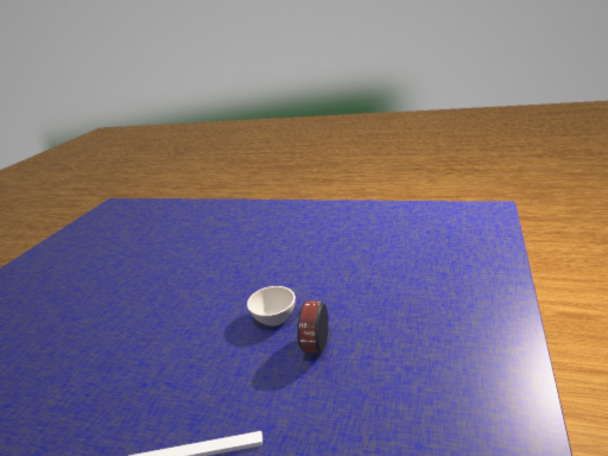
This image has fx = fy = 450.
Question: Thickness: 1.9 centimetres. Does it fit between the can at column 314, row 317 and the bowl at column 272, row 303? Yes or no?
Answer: Yes.

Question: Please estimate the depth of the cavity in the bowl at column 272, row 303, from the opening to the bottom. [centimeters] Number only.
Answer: 3.9

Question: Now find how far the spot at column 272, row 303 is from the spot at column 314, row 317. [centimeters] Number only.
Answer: 18.2

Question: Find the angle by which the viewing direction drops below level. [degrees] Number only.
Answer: 27

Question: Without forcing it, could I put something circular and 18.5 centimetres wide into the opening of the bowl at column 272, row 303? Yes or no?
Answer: No.

